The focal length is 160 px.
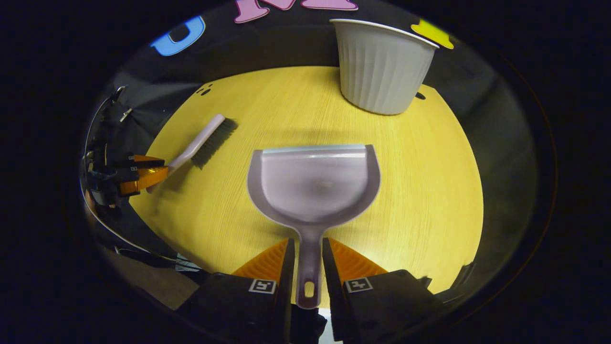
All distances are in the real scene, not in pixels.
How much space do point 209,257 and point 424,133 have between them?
545mm

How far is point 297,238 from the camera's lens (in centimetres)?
21.2

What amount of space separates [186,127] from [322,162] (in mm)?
490

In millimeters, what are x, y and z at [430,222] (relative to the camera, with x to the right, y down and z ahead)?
(217, 92, 189)

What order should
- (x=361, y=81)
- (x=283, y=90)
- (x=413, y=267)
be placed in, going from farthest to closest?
(x=283, y=90)
(x=361, y=81)
(x=413, y=267)

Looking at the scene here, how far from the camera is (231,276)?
6.7 cm

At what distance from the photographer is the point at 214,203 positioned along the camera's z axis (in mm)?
252

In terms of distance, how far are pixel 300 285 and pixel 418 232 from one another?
0.207 meters

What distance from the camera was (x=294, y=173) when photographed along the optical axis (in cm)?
24.4

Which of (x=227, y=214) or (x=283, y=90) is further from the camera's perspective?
(x=283, y=90)

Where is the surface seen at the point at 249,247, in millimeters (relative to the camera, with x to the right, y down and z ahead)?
(-93, 133, 212)

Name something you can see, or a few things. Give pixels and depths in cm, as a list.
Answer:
- dustpan [312, 184]: 23.6 cm

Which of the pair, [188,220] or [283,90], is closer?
[188,220]

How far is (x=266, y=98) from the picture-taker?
0.363m

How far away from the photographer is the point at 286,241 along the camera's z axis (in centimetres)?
14.1

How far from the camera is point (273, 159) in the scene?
252 millimetres

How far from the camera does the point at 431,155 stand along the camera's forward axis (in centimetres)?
23.9

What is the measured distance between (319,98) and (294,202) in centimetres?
28.9
